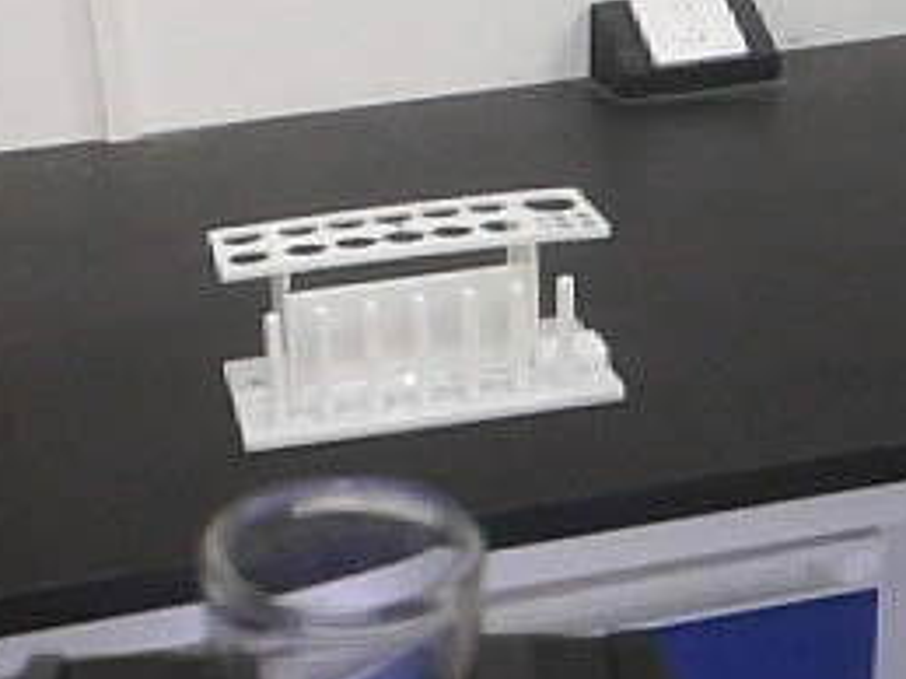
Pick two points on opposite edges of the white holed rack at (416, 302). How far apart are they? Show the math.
Actual span ≈ 13.0 cm
Endpoints: (403, 203), (433, 425)
Span in the image = √((433 − 403)² + (425 − 203)²) = 224 px
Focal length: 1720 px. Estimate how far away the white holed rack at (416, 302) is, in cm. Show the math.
Distance from the camera = focal length × actual span ÷ span in the image = 1720 × 13.0 ÷ 224 = 99.8 cm
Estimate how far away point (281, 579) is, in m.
0.108
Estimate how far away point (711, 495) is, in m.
0.885
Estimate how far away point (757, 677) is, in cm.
96.8
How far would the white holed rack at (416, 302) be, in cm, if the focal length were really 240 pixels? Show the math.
Distance from the camera = focal length × actual span ÷ span in the image = 240 × 13.0 ÷ 224 = 13.9 cm
